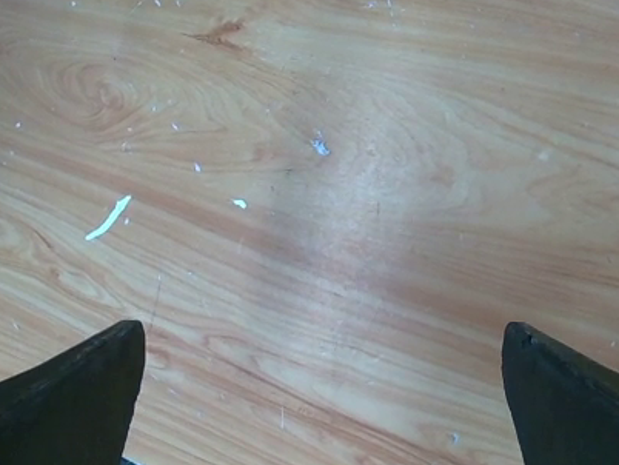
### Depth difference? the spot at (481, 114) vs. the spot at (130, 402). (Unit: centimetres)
My estimate is 7.4 centimeters.

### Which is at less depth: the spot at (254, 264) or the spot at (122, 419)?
The spot at (122, 419) is in front.

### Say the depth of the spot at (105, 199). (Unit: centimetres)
Roughly 28.4 centimeters.

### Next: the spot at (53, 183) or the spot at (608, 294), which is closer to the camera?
The spot at (608, 294) is the nearer one.

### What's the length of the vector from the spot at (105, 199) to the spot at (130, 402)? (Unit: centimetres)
That's roughly 16.4 centimeters.

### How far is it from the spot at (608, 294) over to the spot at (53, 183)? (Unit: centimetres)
25.1 centimeters or so.

